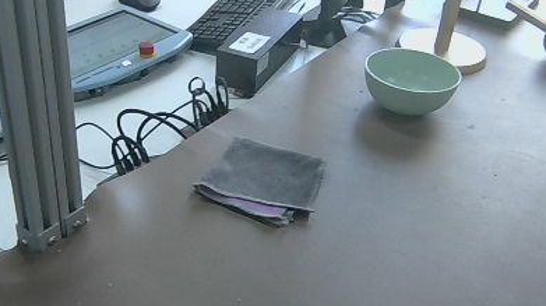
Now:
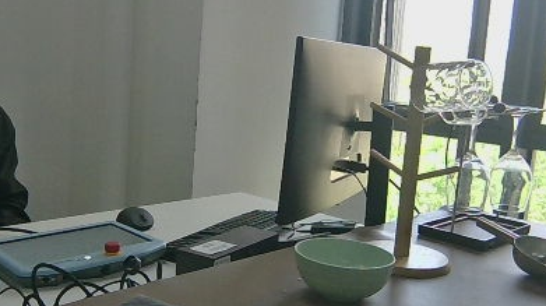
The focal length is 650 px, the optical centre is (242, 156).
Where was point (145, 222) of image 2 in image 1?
[152, 1]
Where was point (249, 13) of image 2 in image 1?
out of view
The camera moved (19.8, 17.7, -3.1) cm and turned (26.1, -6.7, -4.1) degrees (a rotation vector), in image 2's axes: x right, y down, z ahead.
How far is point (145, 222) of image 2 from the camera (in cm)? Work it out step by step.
In image 1: (152, 1)
Lens distortion: small
Corrected for the turn = (152, 1) rotated by (-26.1, 6.7, 4.1) degrees = (230, 299)
Disparity in x = 230 - 145 = 85 px
Pixels from centre = 230 - 242 = -12 px
Depth = (focal length * move right - pixels from centre * move ahead) / disparity = (650 * 19.8 - (-12) * (-3.1)) / 85 = (12870 - 37.2) / 85 = 12832.8 / 85 = 151.0 cm
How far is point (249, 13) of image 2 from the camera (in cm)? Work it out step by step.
In image 1: out of view, so can't triangulate
Estimated depth ~ 266.4 cm
